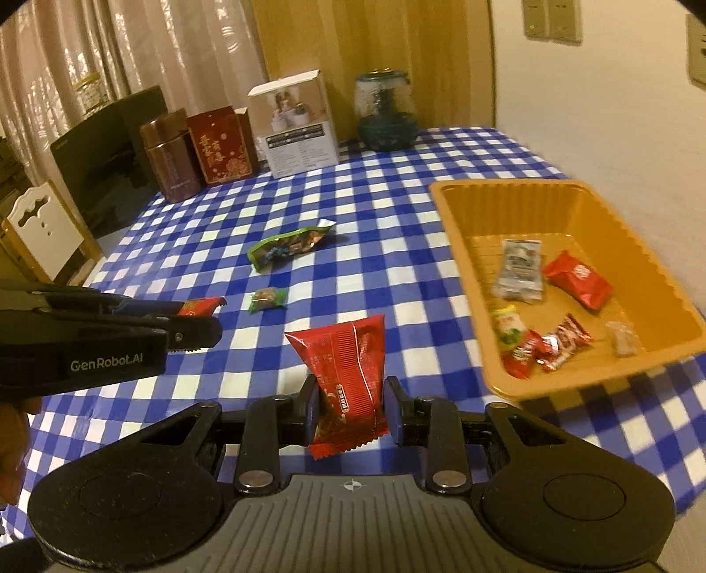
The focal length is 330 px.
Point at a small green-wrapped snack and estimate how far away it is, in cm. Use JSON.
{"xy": [285, 245], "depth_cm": 38.3}
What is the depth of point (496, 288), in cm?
28.9
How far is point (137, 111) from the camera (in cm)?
66.5
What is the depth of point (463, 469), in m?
0.060
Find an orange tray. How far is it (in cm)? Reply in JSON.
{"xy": [567, 215], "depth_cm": 33.6}
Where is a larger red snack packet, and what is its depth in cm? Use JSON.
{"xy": [344, 355], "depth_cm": 14.0}
